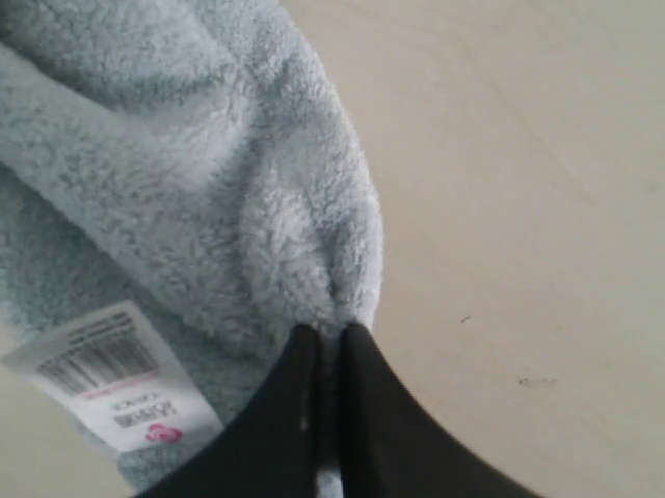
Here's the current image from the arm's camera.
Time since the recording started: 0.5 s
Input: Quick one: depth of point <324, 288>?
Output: 12.1 cm
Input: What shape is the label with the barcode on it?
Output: It looks roughly rectangular.
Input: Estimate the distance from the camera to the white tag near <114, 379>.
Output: 12.9 cm
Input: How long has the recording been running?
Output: 0.5 s
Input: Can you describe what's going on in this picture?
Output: A fluffy blue-grey cloth lies on a pale surface that has a few dark marks on it. A white tag with a barcode and a small pink design is visible on the cloth. Dark gripper fingers reach in from the bottom of the view, right by the edge of the fabric.
